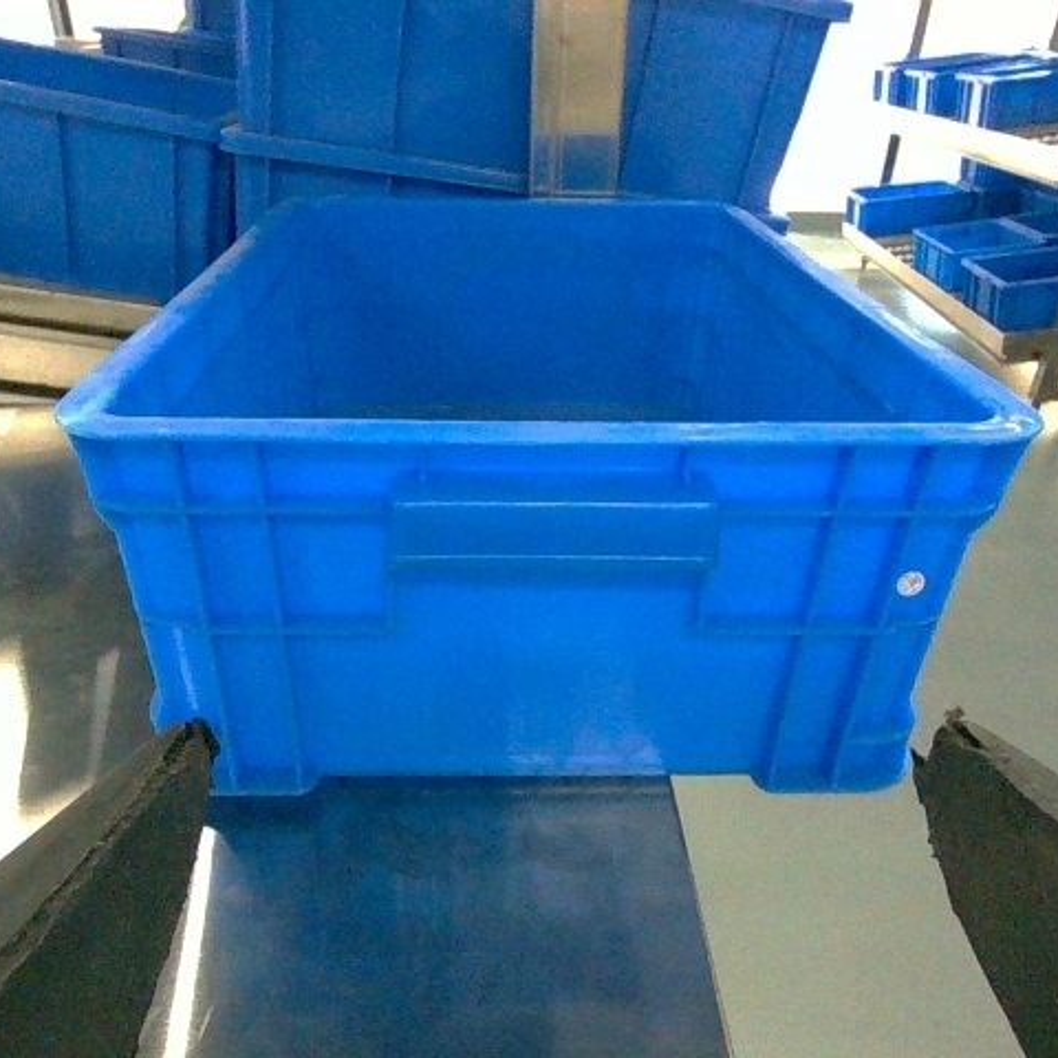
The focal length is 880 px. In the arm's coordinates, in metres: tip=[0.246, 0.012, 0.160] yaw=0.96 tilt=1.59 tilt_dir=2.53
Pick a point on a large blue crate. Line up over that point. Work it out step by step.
Large blue crate: pixel (556, 574)
Where the gripper would land: below the image
Gap right in the image ≈ 0.016 m
Gap up in the image ≈ 0.190 m
Image right, in the arm's axes = (cos(yaw), sin(yaw)) = (cos(0.96), sin(0.96)) = (0.574, 0.819)
Image up, in the arm's axes = (-sin(yaw), cos(yaw)) = (-0.819, 0.574)
Move = gap right * image right + gap up * image up = 0.016 * (0.574, 0.819) + 0.190 * (-0.819, 0.574) = (-0.146, 0.122) m
New position = tip + move = (0.246, 0.012) + (-0.146, 0.122) = (0.100, 0.134) m
Length of the move = sqrt((-0.146)^2 + 0.122^2) = 0.190 m
Lined up before the move (within 0.02 m)? 0.190 >= 0.02, so no
